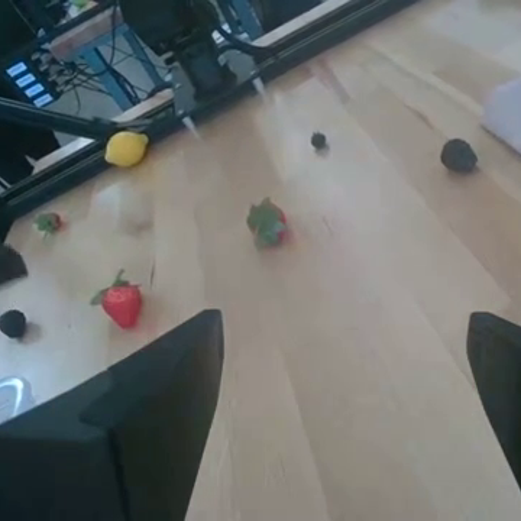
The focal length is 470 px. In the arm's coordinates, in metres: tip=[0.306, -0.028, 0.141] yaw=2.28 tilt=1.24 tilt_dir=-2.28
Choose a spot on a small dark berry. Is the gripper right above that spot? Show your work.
Small dark berry: pixel (12, 320)
Spot straight below the gripper: below the picture
Gap right in the picture ≈ -0.370 m
Gap up in the picture ≈ 0.228 m
Picture right, in the arm's axes = (cos(yaw), sin(yaw)) = (cos(2.28), sin(2.28)) = (-0.651, 0.759)
Picture up, in the arm's axes = (-sin(yaw), cos(yaw)) = (-0.759, -0.651)
Move = gap right × picture right + gap up × picture up = -0.370 × (-0.651, 0.759) + 0.228 × (-0.759, -0.651) = (0.068, -0.429) m
New position = tip + move = (0.306, -0.028) + (0.068, -0.429) = (0.374, -0.457) m
Length of the move = √(0.068² + (-0.429)²) = 0.434 m
Lined up (within 0.02 m)? 0.434 ≥ 0.02, so no
